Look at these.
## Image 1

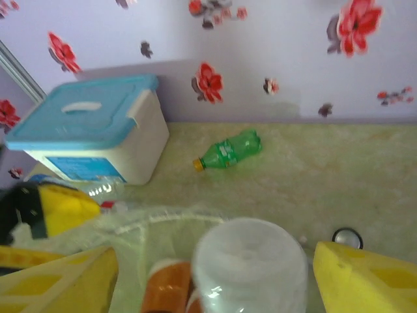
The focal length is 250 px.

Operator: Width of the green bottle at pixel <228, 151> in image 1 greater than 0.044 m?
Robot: Yes
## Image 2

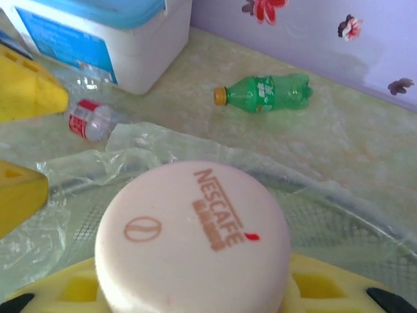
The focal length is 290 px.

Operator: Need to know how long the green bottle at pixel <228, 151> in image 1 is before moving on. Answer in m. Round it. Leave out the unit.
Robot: 0.16
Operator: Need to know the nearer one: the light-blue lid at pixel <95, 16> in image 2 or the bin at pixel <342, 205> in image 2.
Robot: bin
